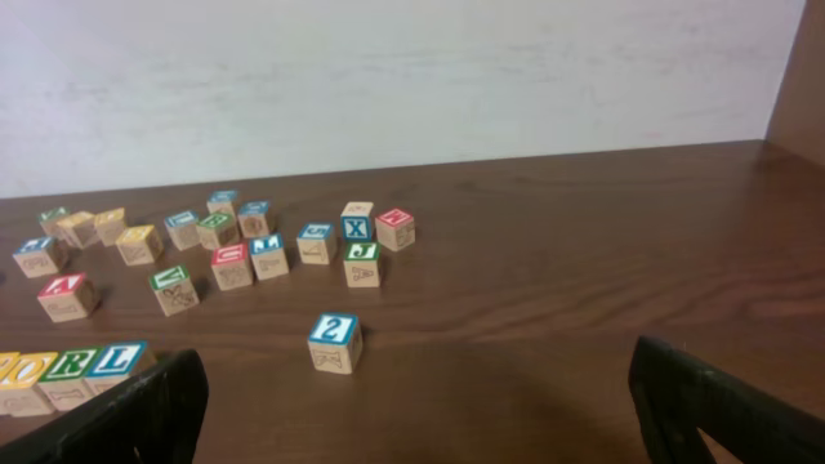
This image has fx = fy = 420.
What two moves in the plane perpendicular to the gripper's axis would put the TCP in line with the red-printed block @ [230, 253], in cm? left: 17.0 and down: 11.2
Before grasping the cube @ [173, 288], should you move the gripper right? no
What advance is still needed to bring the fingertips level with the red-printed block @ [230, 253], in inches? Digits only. 10.9
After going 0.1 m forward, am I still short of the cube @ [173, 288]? yes
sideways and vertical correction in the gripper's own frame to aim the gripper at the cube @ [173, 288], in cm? left: 20.5 and down: 12.4
